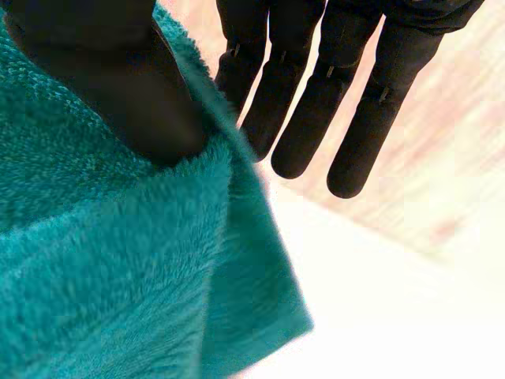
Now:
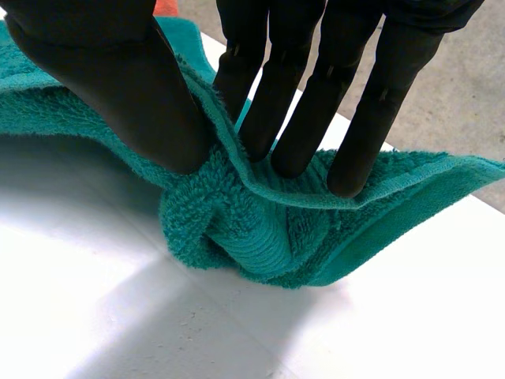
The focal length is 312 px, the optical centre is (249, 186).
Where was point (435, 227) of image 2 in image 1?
out of view
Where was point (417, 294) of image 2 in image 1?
out of view
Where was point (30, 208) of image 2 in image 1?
out of view
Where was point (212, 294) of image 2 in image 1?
out of view
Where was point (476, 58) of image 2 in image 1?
out of view
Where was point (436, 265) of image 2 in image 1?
out of view
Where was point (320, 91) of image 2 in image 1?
moved
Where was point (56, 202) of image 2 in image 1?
out of view
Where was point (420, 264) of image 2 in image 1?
out of view
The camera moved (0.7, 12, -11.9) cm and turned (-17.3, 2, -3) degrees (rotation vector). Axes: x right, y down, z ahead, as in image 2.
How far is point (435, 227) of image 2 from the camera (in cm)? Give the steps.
Same point in image 1: out of view, so can't triangulate
Depth: about 36.5 cm
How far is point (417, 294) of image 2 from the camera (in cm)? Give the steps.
Same point in image 1: out of view, so can't triangulate
Depth: about 24.6 cm
